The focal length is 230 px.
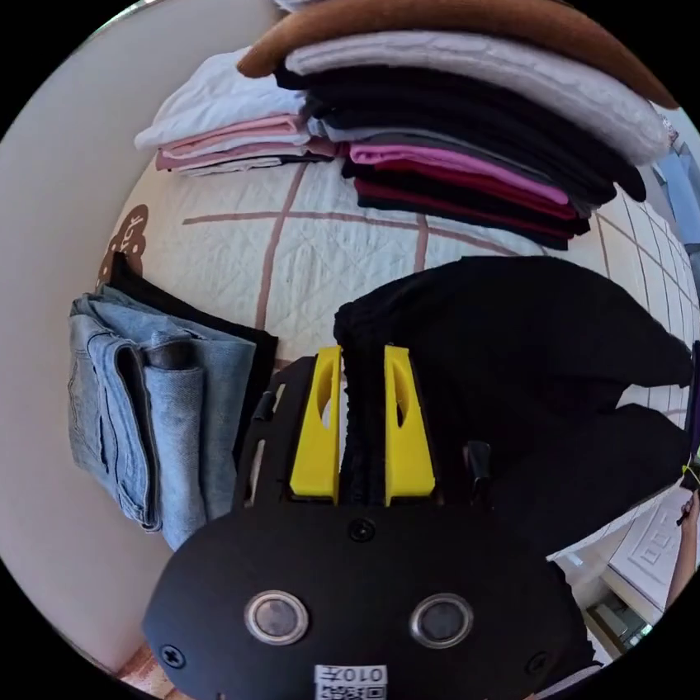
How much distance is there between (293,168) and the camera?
26.7 cm

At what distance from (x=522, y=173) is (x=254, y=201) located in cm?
32.1

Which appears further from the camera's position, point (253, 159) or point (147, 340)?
point (253, 159)

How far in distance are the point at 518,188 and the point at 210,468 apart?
399 millimetres

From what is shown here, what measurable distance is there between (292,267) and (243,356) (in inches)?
5.04

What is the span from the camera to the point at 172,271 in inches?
10.30

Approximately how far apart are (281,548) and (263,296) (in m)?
0.25

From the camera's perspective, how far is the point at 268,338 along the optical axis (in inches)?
9.36

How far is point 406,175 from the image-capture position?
19.7 centimetres

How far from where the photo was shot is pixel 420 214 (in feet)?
0.81

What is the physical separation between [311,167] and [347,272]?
181 mm

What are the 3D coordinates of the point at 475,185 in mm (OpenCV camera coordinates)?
(130, -172, 184)

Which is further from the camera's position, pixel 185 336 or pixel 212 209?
pixel 212 209

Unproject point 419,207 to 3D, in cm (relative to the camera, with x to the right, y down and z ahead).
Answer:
(8.2, -16.8, 23.6)

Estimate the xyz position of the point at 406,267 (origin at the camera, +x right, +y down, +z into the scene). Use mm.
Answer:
(63, -93, 246)

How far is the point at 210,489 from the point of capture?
0.526 feet

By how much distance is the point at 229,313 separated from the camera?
10.04 inches

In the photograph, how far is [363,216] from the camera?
0.25 metres

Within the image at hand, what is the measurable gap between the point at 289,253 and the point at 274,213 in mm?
67

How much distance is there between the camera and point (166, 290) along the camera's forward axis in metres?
0.26
